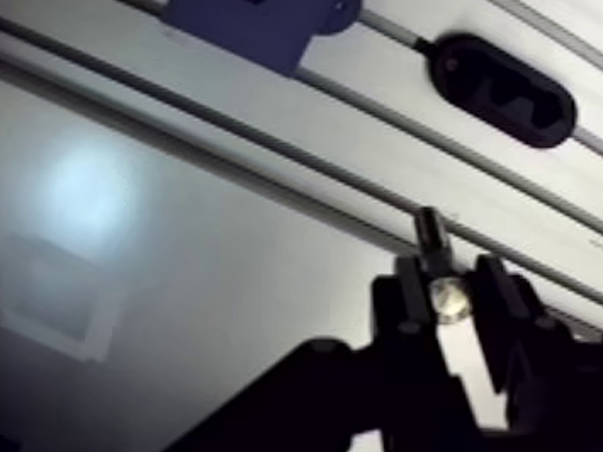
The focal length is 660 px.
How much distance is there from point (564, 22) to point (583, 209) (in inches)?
5.36

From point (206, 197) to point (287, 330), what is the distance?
119mm

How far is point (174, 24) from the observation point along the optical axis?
1.032 feet

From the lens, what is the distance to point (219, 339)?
0.481m

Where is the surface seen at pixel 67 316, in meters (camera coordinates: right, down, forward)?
(-0.181, 0.070, 0.477)

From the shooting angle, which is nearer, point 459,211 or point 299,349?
point 299,349

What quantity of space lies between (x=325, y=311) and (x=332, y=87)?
16.2cm

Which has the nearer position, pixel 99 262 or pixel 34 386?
pixel 99 262

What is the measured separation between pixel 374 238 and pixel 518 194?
0.104 metres

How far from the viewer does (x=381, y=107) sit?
1.351 feet

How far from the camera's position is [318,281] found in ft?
1.493

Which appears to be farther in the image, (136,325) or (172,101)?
(136,325)

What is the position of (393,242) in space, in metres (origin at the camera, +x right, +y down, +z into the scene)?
(0.063, 0.011, 0.445)

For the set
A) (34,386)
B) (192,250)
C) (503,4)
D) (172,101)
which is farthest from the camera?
(34,386)

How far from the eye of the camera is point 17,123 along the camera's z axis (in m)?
0.404

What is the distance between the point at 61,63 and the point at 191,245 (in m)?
0.152

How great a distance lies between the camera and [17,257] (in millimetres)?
453

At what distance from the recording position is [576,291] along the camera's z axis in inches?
18.32

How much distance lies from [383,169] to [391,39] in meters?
0.086

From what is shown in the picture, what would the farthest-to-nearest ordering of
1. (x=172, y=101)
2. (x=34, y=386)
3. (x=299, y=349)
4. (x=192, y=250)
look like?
(x=34, y=386) → (x=192, y=250) → (x=172, y=101) → (x=299, y=349)

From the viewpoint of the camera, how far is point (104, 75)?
403mm

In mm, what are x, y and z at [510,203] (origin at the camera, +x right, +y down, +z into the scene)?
(142, -16, 430)

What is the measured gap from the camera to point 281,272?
452 mm
